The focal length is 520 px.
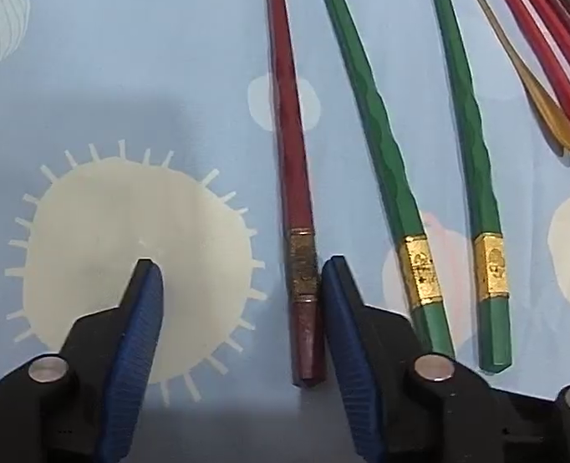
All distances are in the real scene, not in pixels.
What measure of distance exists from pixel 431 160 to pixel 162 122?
0.274 feet

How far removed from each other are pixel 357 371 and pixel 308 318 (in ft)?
0.12

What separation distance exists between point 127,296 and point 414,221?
82 mm

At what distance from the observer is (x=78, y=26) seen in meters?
0.16

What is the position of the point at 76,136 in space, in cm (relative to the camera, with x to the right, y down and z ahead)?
(-6.1, -2.6, 13.9)

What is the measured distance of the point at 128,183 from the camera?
0.447ft

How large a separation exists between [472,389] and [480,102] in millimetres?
123

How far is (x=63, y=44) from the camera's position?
0.501 ft

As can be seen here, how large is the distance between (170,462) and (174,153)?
3.30 inches

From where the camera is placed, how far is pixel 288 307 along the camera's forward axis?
0.13m

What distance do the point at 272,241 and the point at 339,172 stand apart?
0.099 ft

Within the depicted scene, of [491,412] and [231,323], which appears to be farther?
[231,323]

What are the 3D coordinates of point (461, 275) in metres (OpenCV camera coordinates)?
(0.050, 0.014, 0.141)

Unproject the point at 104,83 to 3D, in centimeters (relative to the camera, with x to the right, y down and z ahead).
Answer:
(-5.6, -4.5, 14.9)

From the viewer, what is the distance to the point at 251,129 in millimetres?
150

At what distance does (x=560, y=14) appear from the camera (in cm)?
20.3

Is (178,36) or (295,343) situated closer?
(295,343)

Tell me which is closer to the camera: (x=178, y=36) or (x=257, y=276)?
(x=257, y=276)

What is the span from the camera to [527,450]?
0.07 m

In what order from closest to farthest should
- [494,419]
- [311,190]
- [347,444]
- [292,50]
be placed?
[494,419]
[347,444]
[311,190]
[292,50]

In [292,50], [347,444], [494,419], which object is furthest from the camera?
[292,50]

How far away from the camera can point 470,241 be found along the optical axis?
146 millimetres

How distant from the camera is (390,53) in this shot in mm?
173
